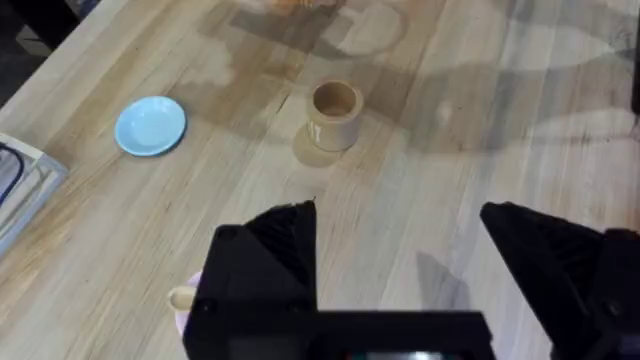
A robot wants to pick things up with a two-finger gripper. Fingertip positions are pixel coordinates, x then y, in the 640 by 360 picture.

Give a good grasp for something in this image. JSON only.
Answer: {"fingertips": [[297, 115], [369, 117]]}

